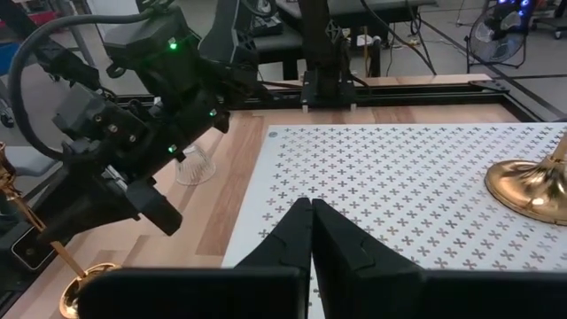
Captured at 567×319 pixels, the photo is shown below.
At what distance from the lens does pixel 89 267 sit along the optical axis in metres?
0.354

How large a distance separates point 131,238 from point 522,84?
3.368 meters

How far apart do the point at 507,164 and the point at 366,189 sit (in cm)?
11.3

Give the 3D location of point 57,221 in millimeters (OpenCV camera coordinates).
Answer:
(-210, 55, 266)

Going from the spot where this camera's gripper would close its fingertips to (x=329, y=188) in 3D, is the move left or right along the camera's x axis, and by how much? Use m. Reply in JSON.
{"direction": "right", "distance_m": 0.026}

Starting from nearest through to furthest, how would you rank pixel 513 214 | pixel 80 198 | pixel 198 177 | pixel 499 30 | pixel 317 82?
pixel 513 214, pixel 80 198, pixel 198 177, pixel 317 82, pixel 499 30

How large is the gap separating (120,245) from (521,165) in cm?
44.4

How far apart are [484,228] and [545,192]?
5.6 cm

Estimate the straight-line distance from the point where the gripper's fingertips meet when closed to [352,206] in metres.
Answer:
0.114

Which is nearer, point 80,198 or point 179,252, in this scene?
point 80,198

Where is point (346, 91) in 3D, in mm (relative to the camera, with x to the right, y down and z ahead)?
(141, -158, 650)

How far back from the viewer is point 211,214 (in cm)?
41.0

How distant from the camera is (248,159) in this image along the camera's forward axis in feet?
1.687

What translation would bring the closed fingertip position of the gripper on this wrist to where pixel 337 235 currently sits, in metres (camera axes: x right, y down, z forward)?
(0.003, 0.000, -0.036)

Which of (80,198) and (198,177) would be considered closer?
(80,198)

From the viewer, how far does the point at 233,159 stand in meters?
0.518

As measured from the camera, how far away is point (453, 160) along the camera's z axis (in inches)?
9.86

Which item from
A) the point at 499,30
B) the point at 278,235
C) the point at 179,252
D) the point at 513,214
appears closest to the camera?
the point at 278,235

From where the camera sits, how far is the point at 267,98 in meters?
0.667

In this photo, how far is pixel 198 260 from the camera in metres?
0.350

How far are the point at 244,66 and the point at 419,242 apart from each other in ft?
0.847

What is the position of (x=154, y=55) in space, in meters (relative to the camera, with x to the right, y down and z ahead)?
(-0.116, -0.095, 0.257)

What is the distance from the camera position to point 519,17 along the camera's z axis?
2.943 meters

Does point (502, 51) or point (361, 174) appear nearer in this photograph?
point (361, 174)

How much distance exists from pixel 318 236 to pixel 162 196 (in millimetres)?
214

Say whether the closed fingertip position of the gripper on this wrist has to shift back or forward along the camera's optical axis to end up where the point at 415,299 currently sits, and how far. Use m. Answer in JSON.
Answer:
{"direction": "back", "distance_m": 0.072}

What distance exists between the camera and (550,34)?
141.34 inches
